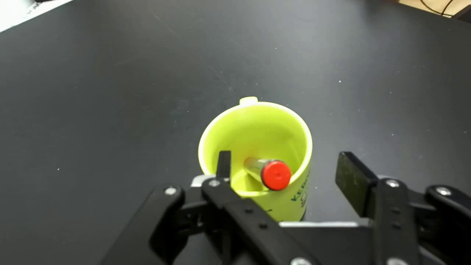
(1) how wide is the red end cap, more than 3 cm? Return a boolean.
Solution: False
(2) camera to the cup @ [259, 130] distance pls
Report lengths in centimetres. Digits only.
Solution: 24.8
